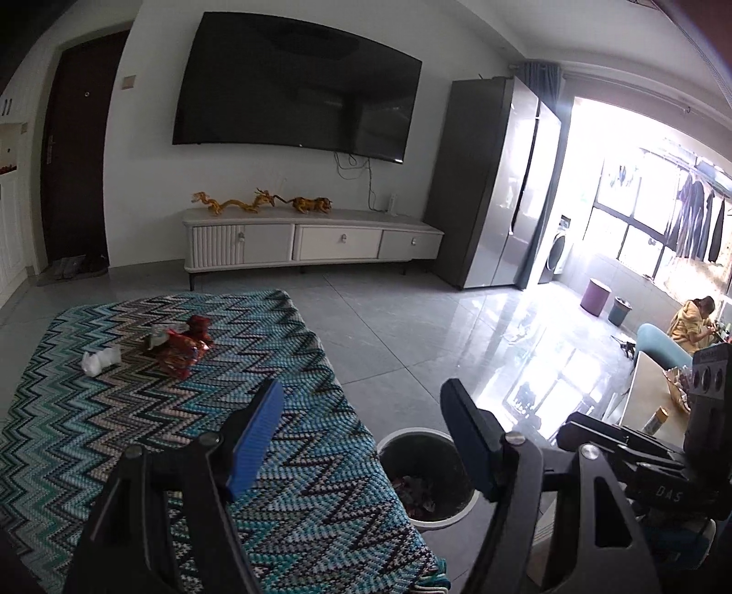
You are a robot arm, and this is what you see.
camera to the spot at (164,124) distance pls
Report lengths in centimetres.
Approximately 103.5 cm
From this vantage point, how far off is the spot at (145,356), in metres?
Approximately 0.347 m
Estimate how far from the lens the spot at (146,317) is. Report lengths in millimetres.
Approximately 421 mm
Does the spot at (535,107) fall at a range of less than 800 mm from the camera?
No
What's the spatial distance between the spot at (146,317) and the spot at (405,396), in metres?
Approximately 0.919 m
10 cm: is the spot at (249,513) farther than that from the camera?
Yes
